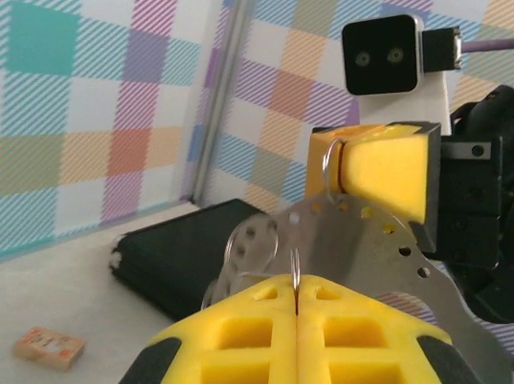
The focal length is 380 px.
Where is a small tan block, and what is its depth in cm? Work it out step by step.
Position in the image: (50, 346)
Edges: (19, 338), (76, 357)
Apparent size = sqrt((76 - 19)^2 + (357 - 338)^2) = 60 px
Real size ≈ 6.3 cm
Depth = focal length * real size / apparent size = 380 * 6.3 / 60 = 39.9 cm
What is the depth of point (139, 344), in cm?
44.3
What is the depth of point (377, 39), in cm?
20.2
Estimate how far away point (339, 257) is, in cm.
12.7
